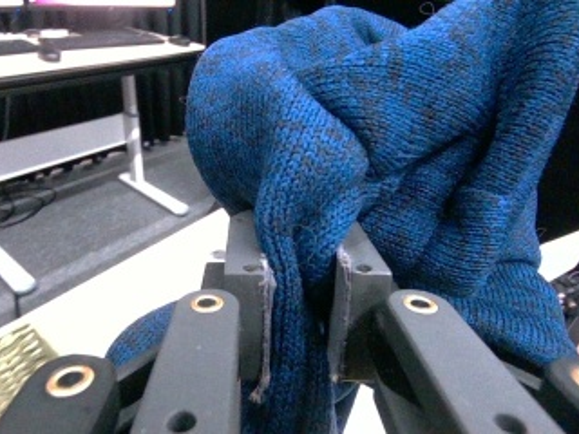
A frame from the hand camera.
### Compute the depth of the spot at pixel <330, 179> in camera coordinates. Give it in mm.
approximately 85 mm

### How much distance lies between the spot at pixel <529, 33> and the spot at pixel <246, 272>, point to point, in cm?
approximately 8.0 cm

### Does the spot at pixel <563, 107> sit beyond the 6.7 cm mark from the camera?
yes

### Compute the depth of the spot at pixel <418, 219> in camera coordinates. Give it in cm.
approximately 10.3 cm

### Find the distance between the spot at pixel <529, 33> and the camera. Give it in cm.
approximately 9.0 cm

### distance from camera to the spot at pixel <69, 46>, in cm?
approximately 127.6 cm

